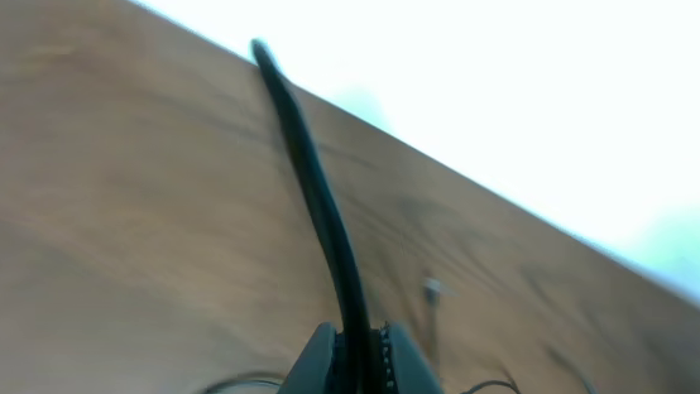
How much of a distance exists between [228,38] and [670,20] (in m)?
0.556

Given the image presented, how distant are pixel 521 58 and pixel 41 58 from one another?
58.7 cm

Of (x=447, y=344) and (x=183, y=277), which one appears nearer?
(x=183, y=277)

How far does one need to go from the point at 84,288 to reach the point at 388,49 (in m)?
0.442

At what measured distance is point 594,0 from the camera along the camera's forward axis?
371 millimetres

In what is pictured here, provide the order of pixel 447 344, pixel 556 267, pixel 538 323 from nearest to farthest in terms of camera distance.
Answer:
pixel 447 344
pixel 538 323
pixel 556 267

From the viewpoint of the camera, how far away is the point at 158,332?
0.436 m

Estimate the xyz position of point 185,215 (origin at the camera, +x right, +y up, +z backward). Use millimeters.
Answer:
(-199, -22, -501)

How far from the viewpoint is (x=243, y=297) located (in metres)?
0.472

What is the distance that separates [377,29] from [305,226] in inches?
10.25

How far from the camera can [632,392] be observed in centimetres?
52.6

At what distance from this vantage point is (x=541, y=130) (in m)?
0.499

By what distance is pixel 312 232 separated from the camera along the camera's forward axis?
1.733ft

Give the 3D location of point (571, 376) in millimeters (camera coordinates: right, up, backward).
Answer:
(288, -234, -517)

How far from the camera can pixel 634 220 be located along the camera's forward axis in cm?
53.2

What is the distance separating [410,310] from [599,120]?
1.025 feet

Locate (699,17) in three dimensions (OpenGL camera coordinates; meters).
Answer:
(0.301, 0.155, -0.343)

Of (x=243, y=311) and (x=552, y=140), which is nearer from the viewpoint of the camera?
(x=243, y=311)

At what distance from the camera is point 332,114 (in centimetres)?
62.3

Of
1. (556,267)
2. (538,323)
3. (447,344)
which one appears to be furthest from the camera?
(556,267)

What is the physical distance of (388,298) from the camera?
0.510m

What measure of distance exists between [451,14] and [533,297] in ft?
1.261

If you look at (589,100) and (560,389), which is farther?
(560,389)
